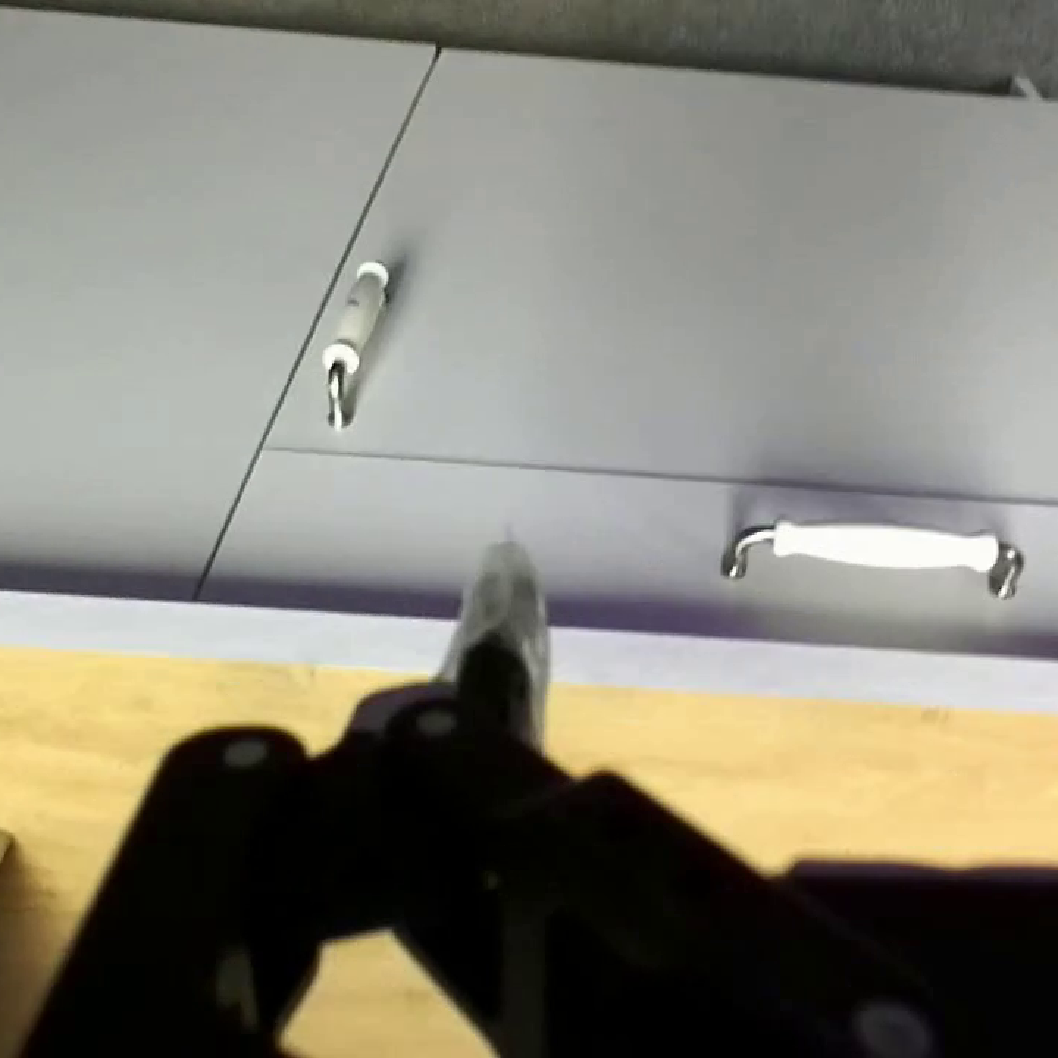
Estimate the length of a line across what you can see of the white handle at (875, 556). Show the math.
Physical size ≈ 12.8 cm
Endpoints: (729, 546), (1022, 567)
Size in pixels = √((1022 - 729)² + (567 - 546)²) = 294 px
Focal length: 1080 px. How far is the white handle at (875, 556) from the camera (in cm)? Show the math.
Depth = focal length × physical size / size in pixels = 1080 × 12.8 / 294 = 47.0 cm
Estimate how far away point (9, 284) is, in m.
0.591
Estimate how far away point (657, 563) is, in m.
0.476
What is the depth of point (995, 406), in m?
0.592
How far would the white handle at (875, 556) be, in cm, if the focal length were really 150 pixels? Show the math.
Depth = focal length × physical size / size in pixels = 150 × 12.8 / 294 = 6.5 cm
